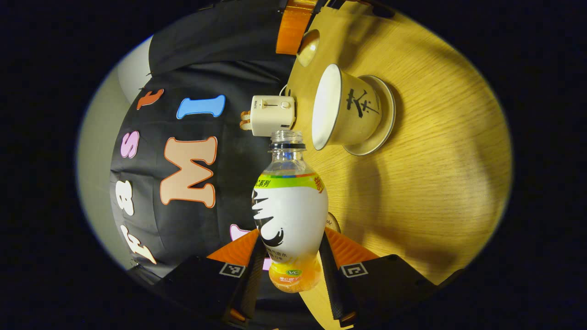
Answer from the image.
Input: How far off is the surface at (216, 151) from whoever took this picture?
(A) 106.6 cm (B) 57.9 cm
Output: B
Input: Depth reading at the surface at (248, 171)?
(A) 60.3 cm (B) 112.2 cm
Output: A
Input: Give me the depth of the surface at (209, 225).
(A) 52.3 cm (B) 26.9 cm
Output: A
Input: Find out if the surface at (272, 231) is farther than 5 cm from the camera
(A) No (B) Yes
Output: B
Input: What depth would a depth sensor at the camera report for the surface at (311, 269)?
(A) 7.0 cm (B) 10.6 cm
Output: B
